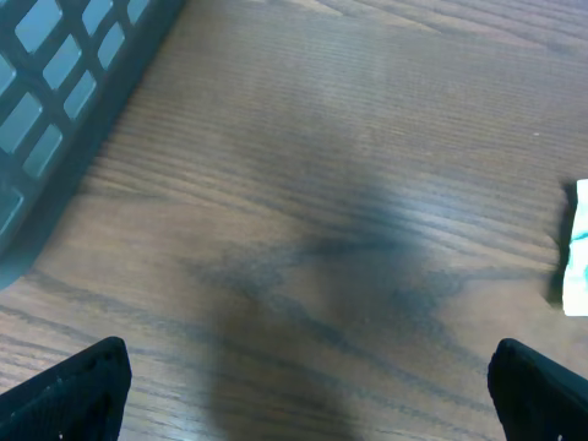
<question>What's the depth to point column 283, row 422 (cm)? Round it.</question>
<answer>Maybe 20 cm.</answer>
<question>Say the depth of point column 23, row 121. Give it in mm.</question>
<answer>Looks like 179 mm.</answer>
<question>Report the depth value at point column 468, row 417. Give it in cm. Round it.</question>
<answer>Estimated at 20 cm.</answer>
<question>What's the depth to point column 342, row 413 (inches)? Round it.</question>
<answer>The camera is 8 in from point column 342, row 413.</answer>
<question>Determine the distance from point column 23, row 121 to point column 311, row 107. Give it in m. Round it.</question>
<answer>It's about 0.16 m.</answer>
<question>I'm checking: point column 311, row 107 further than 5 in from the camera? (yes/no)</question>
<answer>Yes.</answer>
